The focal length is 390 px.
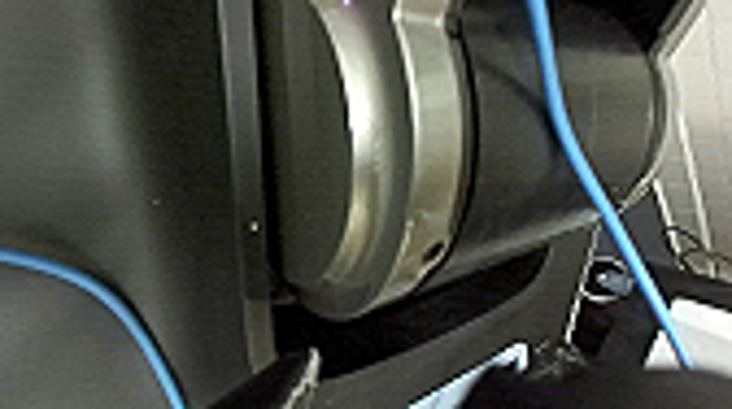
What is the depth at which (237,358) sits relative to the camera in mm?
149

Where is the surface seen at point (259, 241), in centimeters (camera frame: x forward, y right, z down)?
(13.5, -3.5, 0.9)

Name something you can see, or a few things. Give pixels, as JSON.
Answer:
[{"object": "metal ring", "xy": [424, 154]}, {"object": "blue cable", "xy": [590, 184]}]

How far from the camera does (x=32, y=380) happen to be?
0.417 feet

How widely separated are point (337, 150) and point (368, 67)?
2.2cm

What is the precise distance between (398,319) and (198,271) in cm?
11.6

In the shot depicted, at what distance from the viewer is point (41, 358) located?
0.128m

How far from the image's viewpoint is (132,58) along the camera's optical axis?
0.433 ft

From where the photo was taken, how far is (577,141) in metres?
0.131

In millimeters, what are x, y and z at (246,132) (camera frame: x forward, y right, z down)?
(126, -37, -27)

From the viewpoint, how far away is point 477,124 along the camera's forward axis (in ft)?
0.333

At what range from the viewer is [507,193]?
0.378ft

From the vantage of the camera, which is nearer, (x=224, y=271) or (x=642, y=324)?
(x=224, y=271)

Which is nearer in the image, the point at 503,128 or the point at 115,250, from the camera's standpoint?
the point at 503,128

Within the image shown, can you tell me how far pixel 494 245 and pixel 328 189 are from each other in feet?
0.194

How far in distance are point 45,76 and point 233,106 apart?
63 millimetres

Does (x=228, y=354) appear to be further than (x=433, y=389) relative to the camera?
No

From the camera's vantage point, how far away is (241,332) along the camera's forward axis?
142 millimetres
